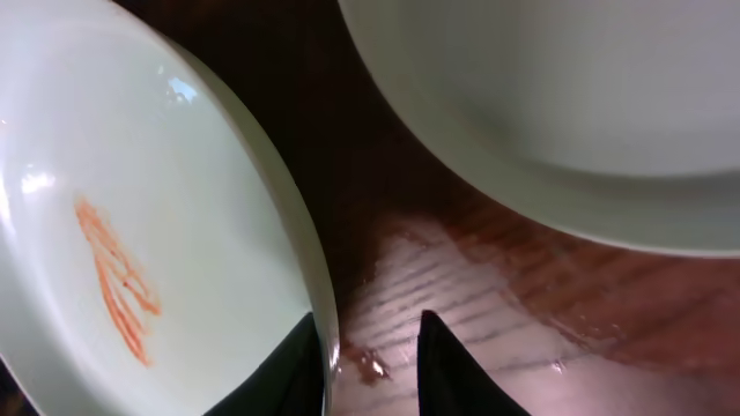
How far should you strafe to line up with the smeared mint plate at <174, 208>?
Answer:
left 66 millimeters
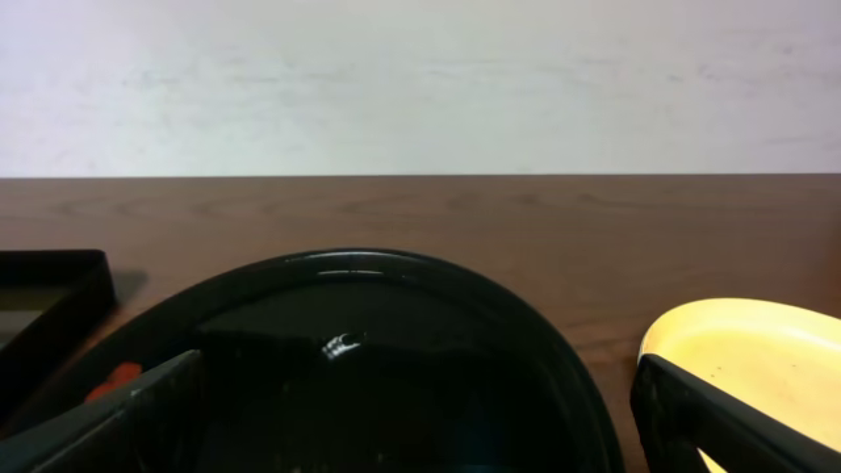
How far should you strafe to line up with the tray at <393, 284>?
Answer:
left 22 millimeters
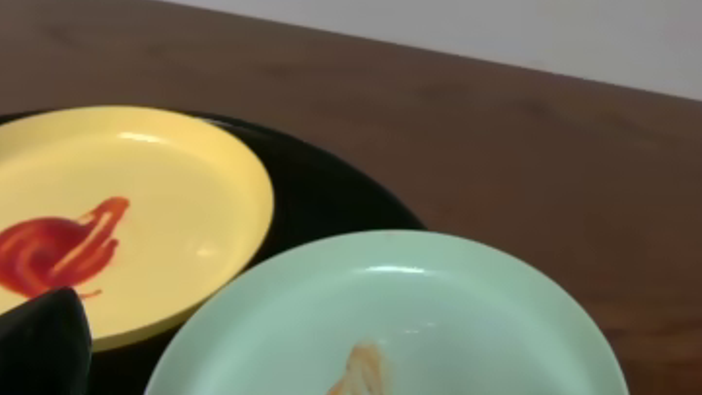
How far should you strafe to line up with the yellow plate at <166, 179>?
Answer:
left 133 millimeters
